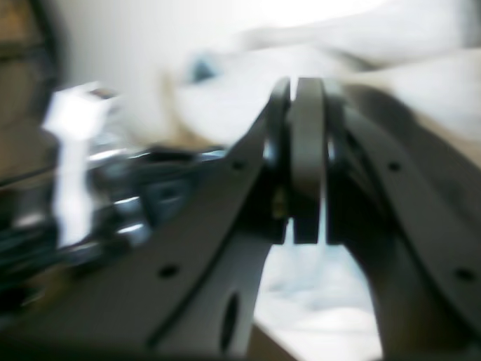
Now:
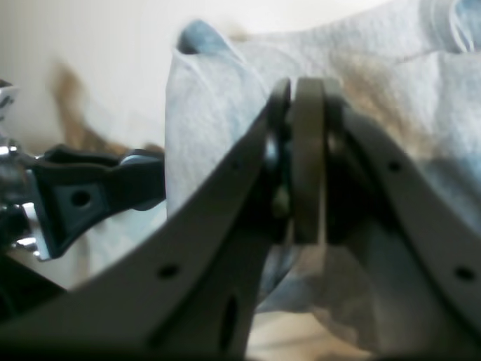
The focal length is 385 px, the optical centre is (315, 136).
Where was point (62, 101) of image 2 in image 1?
[165, 101]
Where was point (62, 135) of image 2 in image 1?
[168, 131]
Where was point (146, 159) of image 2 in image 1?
[223, 155]
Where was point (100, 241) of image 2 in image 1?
hidden
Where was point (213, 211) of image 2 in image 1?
on the gripper
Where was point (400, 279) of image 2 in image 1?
on the gripper
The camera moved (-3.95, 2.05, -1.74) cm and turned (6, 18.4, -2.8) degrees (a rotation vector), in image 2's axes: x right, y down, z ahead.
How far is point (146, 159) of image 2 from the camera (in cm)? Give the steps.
Same point in image 1: (223, 155)
Lens distortion: small
Corrected for the turn = (223, 155) rotated by (-6, -18.4, 2.8) degrees = (72, 193)
Parallax in x = 72 - 146 = -74 px
Pixels from centre = 72 - 315 = -243 px
Depth = (focal length × move right - pixels from centre × move ahead) / parallax = (385 × (-3.95) - (-243) × (-1.74)) / (-74) = (-1520.75 - 422.82) / (-74) = -1943.57 / (-74) = 26.3 cm
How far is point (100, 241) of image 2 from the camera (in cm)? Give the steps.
Same point in image 1: hidden, so can't triangulate
Estimated depth ≈ 34.2 cm
